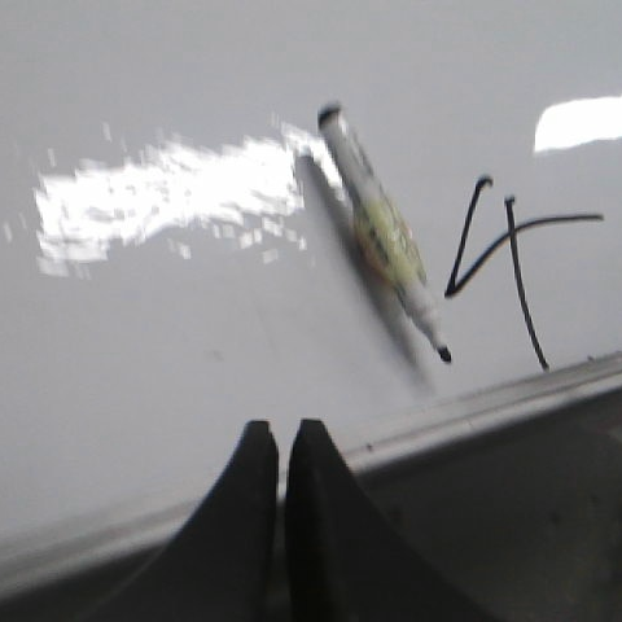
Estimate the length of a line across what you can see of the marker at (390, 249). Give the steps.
Physical size ≈ 13.7 cm
Endpoints: (321, 111), (447, 362)
Size in the image = √((447 − 321)² + (362 − 111)²) = 281 px
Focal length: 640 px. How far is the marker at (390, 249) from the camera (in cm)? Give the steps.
Depth = focal length × physical size ÷ size in the image = 640 × 13.7 ÷ 281 = 31.2 cm
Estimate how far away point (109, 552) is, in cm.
23.5
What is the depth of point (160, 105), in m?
0.308
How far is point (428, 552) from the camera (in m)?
0.411
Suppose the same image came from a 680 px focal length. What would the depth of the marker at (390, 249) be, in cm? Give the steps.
Depth = focal length × physical size ÷ size in the image = 680 × 13.7 ÷ 281 = 33.2 cm
